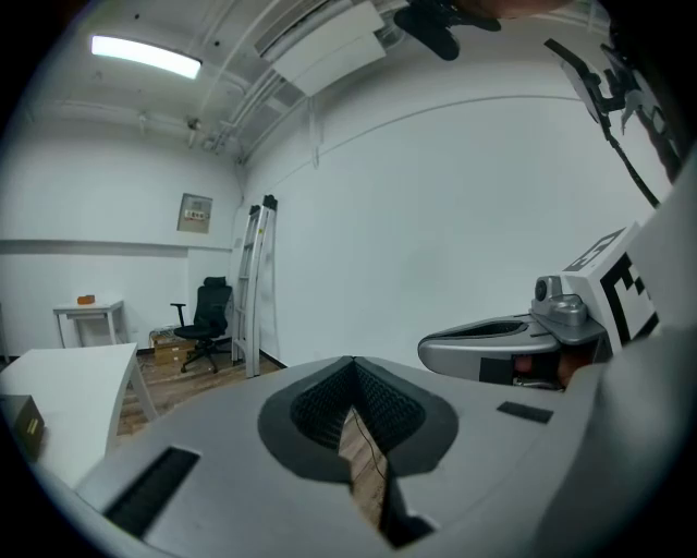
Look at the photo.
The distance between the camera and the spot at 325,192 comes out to 1.26 m.
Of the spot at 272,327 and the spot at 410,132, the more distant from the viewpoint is the spot at 272,327.
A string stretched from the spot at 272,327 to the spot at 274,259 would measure 0.76 m.
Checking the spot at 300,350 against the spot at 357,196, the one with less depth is the spot at 357,196.
